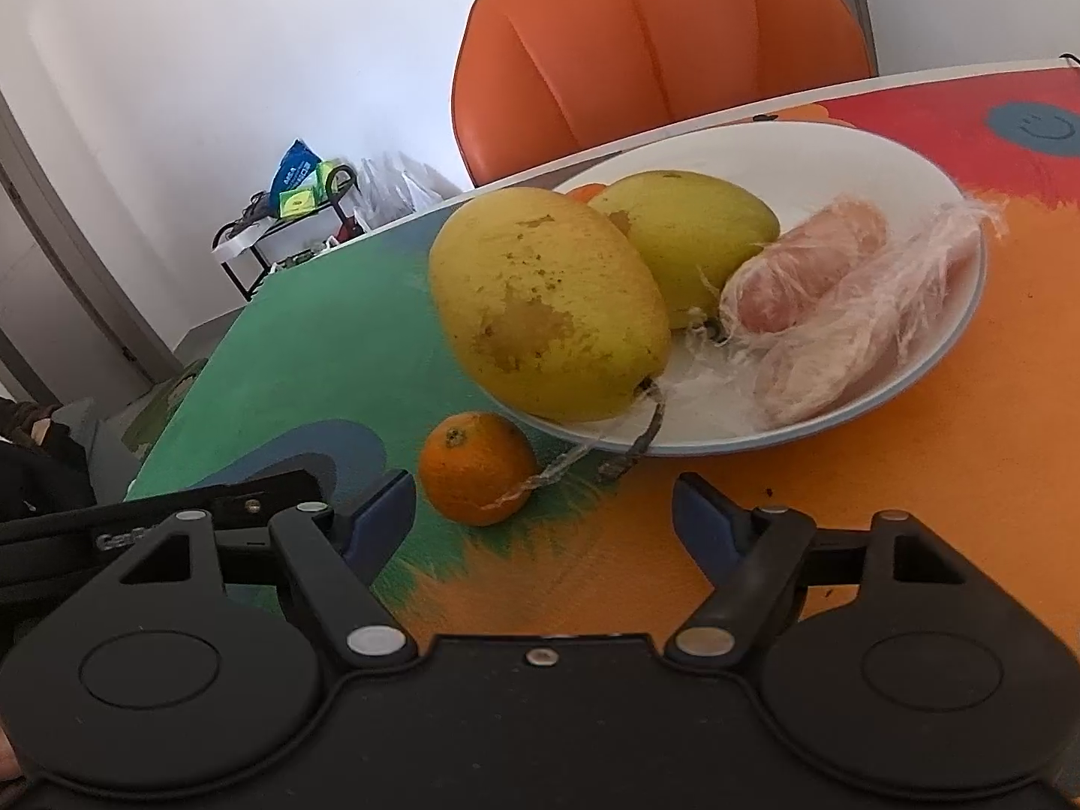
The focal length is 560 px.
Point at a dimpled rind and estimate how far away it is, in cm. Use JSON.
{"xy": [476, 467], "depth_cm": 16.9}
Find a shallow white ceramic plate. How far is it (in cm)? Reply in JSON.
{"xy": [932, 182], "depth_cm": 17.2}
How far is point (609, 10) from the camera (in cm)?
56.9
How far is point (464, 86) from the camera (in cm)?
58.7
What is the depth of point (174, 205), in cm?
200.6
